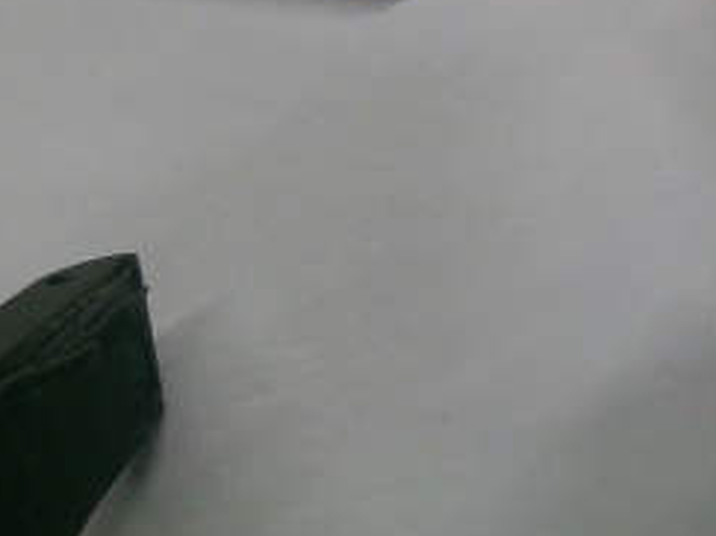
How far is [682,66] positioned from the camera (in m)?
0.116

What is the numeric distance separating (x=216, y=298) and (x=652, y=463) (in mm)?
71

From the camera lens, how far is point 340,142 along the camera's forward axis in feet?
0.378

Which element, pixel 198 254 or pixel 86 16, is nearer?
pixel 198 254

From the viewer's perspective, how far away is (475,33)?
123 millimetres

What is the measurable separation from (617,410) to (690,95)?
0.204 feet

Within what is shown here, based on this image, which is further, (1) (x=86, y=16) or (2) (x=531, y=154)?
(1) (x=86, y=16)

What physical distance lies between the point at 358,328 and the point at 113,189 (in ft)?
0.163

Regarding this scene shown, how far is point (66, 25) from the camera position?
0.133m

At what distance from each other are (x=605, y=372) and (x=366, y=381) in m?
0.036

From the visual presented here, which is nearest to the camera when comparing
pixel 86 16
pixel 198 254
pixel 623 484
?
pixel 623 484

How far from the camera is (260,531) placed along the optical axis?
8.9 centimetres

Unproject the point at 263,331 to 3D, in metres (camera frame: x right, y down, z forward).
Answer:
(-0.014, 0.010, 0.102)

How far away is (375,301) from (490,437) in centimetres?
2.8

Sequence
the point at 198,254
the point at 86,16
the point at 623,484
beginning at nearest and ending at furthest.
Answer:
the point at 623,484 < the point at 198,254 < the point at 86,16

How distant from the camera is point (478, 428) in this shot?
92 millimetres

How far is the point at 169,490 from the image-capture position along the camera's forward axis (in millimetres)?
93

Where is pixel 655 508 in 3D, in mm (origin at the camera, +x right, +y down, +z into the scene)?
(42, 34, 85)

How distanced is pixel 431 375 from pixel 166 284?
0.045 meters

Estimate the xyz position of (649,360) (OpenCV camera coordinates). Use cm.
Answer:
(4.5, 1.4, 9.4)

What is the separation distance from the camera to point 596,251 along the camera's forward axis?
4.01 inches

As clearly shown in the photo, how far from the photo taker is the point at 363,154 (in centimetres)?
11.4
